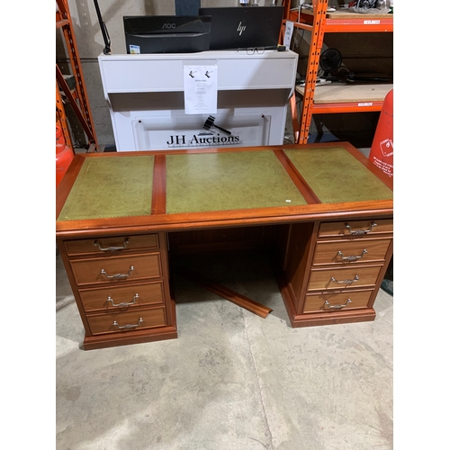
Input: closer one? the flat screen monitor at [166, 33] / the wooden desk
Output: Going with the wooden desk.
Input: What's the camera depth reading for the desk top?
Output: 2.45 metres.
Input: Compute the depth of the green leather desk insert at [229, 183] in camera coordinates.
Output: Somewhere near 2.51 metres.
